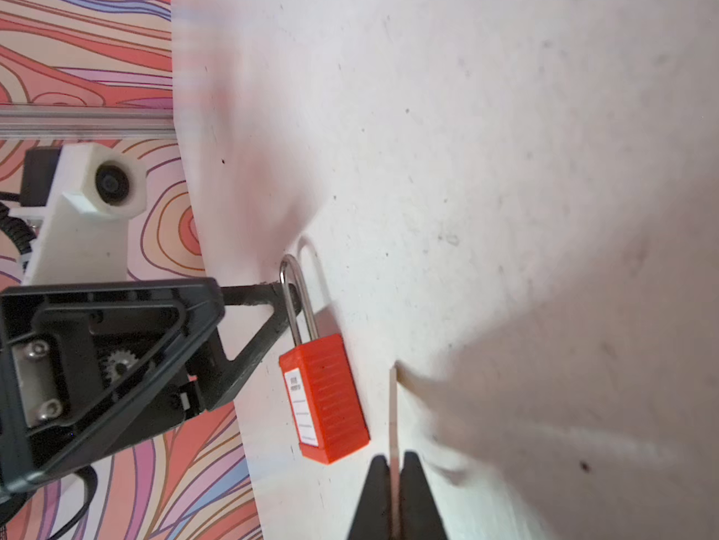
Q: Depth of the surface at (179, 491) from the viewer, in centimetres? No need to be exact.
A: The camera is 59 cm from the surface at (179, 491).
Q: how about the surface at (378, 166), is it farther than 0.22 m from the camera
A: Nope.
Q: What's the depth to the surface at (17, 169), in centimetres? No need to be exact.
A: I'd estimate 61 cm.
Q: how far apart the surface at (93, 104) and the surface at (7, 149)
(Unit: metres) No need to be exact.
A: Roughly 0.13 m.
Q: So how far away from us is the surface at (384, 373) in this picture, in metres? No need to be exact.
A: It's 0.13 m away.
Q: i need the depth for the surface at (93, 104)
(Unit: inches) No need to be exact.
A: Maybe 25 in.
